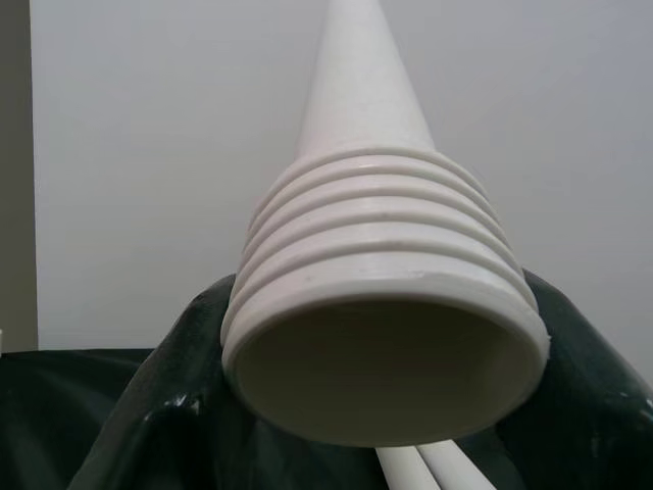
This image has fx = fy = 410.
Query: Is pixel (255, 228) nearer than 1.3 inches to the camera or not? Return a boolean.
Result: False
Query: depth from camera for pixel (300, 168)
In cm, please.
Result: 6.7 centimeters.
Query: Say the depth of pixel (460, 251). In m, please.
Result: Approximately 0.056 meters.
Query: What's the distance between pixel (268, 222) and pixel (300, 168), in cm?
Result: Estimated: 1.0 centimeters.
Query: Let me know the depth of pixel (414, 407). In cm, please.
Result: 7.1 centimeters, roughly.
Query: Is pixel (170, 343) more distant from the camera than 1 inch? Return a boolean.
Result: True
